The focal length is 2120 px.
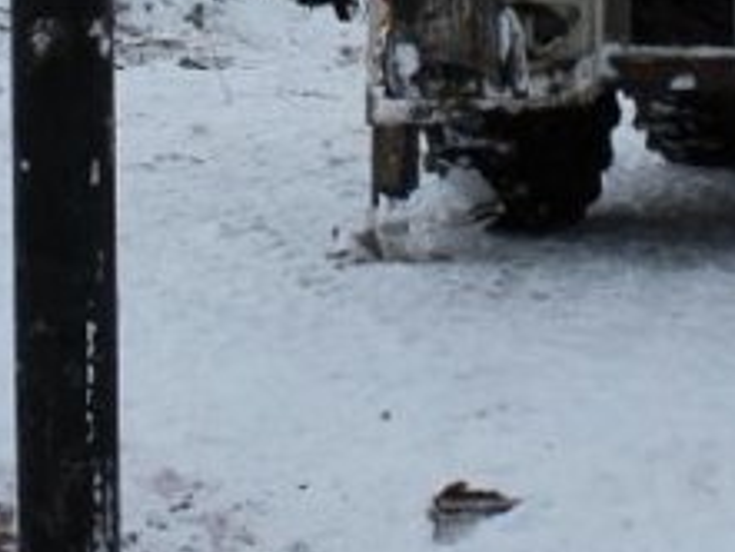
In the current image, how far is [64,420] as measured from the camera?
94.4 inches

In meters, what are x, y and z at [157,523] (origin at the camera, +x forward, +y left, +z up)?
(4.51, 0.44, -0.52)

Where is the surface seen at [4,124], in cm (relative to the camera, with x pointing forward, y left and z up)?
(979, 169, 70)

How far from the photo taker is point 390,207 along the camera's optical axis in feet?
23.8

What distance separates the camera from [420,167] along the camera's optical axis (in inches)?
304

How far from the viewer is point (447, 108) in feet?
22.1

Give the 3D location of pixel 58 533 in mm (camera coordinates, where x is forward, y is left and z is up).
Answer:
(2436, 355, -295)

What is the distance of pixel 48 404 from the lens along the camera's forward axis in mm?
2391

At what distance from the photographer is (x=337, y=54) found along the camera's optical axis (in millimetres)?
13650

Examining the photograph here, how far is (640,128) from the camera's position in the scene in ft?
31.2

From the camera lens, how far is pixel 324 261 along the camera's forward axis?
23.3 ft

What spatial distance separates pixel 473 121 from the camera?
23.9ft
